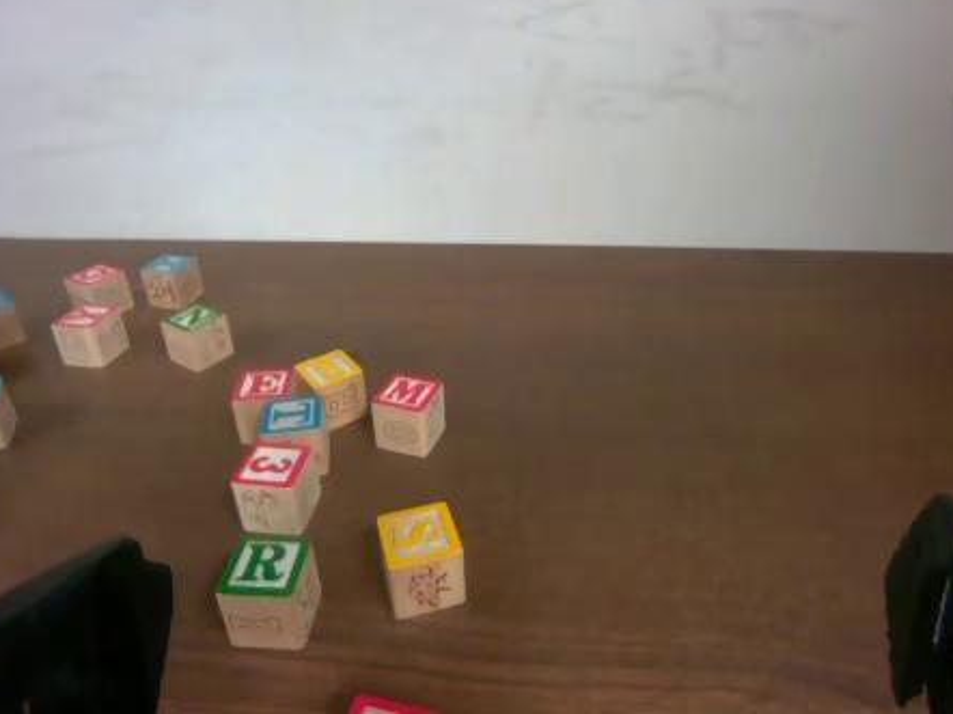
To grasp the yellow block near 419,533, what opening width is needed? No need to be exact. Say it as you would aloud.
Three centimetres
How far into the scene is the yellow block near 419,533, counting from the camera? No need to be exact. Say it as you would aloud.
Twenty-nine centimetres
